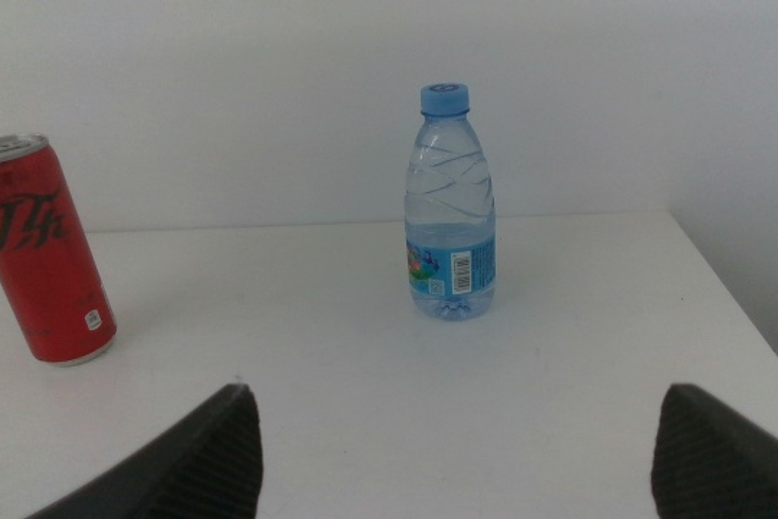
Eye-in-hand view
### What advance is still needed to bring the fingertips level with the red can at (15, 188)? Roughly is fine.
0.28 m.

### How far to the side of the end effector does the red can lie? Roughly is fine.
Left: 0.25 m.

